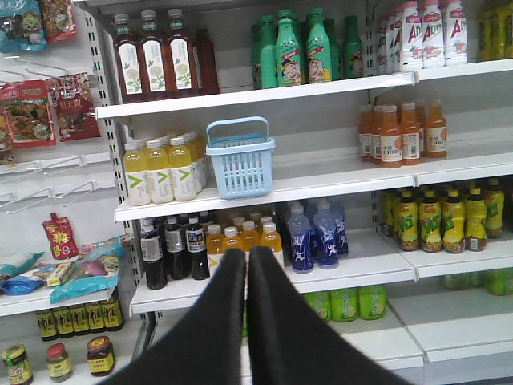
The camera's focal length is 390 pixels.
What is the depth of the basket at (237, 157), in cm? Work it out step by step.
Real size ≈ 16.4 cm
Edges: (212, 161), (271, 154)
Apparent size = √((271 - 212)² + (161 - 154)²) = 59 px
Depth = focal length · real size / apparent size = 390 · 16.4 / 59 = 108.4 cm
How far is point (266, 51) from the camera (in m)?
1.131
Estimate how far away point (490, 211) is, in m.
1.323
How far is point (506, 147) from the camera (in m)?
1.348
